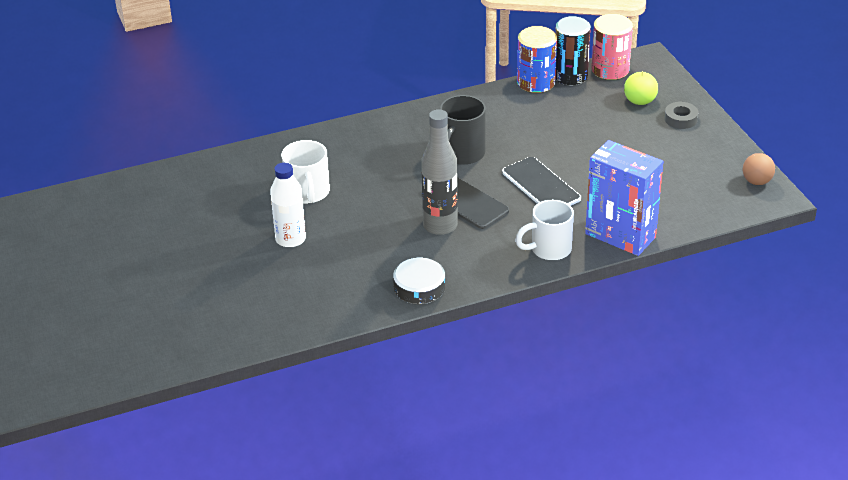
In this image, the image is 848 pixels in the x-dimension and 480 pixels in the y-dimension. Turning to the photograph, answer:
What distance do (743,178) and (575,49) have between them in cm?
41.9

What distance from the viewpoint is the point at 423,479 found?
342.7 centimetres

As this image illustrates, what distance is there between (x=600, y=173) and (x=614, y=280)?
140.7 cm

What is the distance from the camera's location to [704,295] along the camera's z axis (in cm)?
387.6

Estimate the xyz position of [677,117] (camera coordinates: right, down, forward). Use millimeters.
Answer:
(473, -229, 2876)

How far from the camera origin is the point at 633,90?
2907 mm

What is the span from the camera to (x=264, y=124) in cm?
448.3

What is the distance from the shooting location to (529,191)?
2731mm

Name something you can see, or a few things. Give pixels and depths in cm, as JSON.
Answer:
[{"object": "bottle", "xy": [287, 207], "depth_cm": 258.3}, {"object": "can", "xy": [419, 280], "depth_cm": 251.3}]

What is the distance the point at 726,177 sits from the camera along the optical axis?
2.76 meters

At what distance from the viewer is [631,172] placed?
251.1cm

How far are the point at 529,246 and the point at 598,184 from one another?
0.510ft

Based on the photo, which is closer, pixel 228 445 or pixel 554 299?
pixel 228 445

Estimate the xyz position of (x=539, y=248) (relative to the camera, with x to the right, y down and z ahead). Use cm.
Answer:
(19.4, 1.4, 259.3)

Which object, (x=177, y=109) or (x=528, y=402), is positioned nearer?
(x=528, y=402)

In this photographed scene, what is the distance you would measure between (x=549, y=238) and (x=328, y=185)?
16.90 inches

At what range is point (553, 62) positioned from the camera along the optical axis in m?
2.95

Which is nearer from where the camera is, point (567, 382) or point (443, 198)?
point (443, 198)
